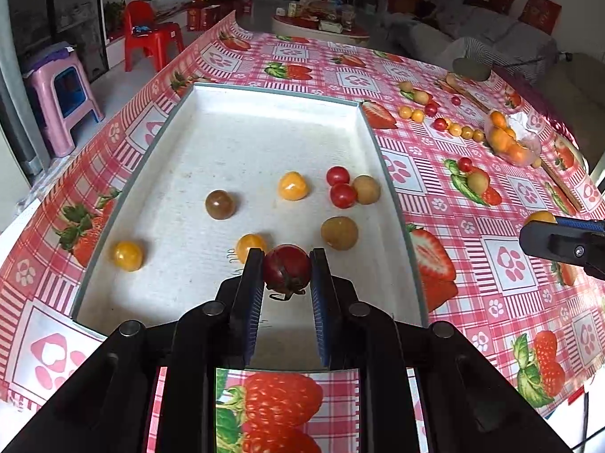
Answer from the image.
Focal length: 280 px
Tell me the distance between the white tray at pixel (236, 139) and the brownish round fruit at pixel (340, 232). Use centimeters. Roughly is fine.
16 cm
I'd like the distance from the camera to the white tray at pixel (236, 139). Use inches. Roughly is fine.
11 in
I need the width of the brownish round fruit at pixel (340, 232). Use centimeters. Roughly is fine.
3 cm
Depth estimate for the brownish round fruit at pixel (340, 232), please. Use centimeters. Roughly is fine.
19 cm
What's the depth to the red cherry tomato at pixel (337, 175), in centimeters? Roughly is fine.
24 cm
